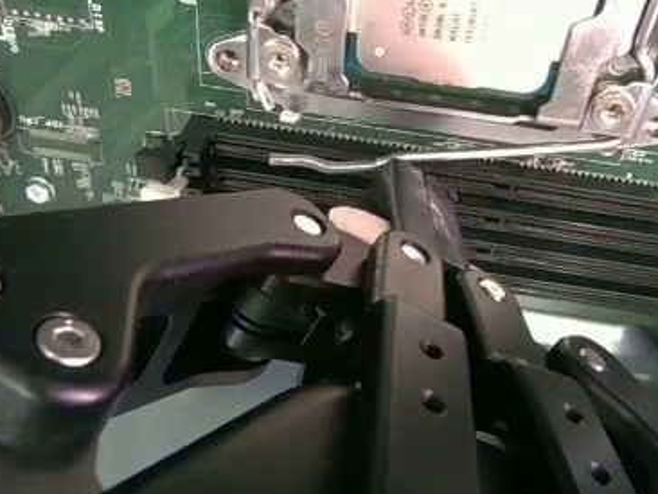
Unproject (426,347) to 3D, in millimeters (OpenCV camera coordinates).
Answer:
(13, 13, 93)

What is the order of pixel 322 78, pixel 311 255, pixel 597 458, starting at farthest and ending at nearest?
pixel 322 78, pixel 311 255, pixel 597 458

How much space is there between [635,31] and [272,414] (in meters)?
0.105

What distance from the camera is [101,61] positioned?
16.5cm

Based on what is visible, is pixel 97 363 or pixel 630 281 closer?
pixel 97 363

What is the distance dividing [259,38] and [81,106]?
0.053 metres

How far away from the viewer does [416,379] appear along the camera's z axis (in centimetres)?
8.5

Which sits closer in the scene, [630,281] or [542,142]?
[542,142]

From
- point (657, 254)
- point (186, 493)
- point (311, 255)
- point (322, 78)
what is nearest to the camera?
point (186, 493)

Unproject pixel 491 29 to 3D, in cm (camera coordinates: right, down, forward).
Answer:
(3.2, -4.2, 13.6)

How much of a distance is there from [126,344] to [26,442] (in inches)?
0.51

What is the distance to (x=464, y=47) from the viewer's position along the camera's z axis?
0.458 feet

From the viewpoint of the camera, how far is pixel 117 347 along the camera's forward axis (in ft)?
0.239

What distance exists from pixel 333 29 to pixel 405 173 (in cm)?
3.2

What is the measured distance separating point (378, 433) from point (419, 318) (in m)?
0.026

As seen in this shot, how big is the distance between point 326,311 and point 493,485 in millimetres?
40

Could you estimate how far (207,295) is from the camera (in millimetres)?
98

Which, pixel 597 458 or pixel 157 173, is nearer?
pixel 597 458

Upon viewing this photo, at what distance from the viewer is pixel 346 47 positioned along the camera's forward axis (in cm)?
14.5

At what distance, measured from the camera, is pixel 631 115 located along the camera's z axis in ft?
0.480

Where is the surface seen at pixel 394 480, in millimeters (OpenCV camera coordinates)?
(6, 22, 68)

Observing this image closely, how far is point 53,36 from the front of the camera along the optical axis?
16.3cm

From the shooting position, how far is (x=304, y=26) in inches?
5.62
